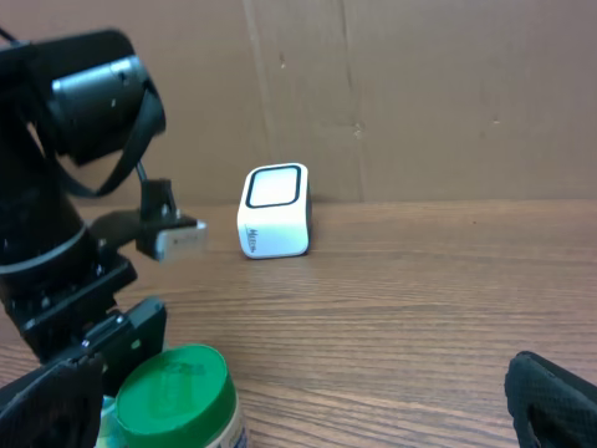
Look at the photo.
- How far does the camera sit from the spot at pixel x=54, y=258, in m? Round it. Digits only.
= 0.23
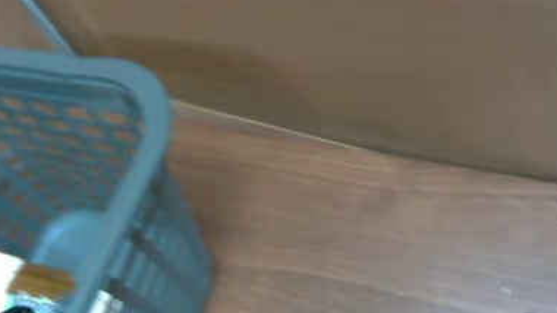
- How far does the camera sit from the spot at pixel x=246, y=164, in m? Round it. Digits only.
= 0.62
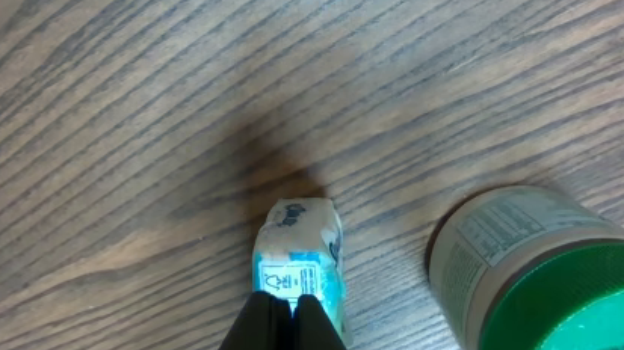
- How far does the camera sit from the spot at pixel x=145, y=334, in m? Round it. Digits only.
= 0.21
